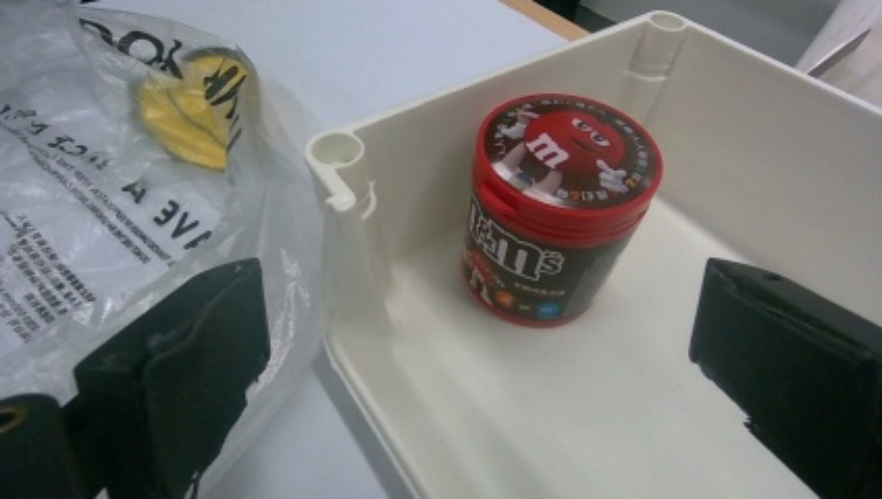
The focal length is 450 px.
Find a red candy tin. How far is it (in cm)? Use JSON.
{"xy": [568, 156], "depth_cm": 15.0}
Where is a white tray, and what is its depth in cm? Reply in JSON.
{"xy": [571, 410], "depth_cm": 17.4}
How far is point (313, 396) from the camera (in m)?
0.173
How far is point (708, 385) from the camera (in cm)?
18.2
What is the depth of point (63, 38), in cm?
27.2
